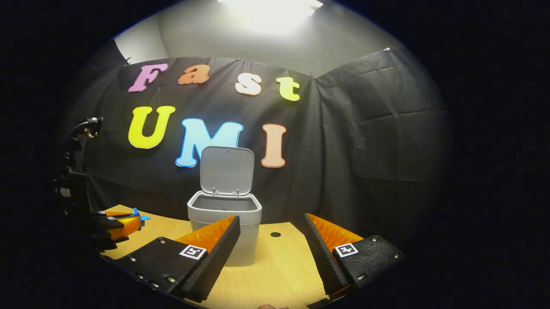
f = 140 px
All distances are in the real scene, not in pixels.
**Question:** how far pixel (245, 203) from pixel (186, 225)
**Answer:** 360 mm.

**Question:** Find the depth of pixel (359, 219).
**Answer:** 666 mm.

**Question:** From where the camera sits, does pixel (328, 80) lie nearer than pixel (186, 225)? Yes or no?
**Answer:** No.

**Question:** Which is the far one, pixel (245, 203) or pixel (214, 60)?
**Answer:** Pixel (214, 60).

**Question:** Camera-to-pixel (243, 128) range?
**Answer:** 774 mm.

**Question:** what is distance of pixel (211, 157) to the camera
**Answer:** 463 mm.

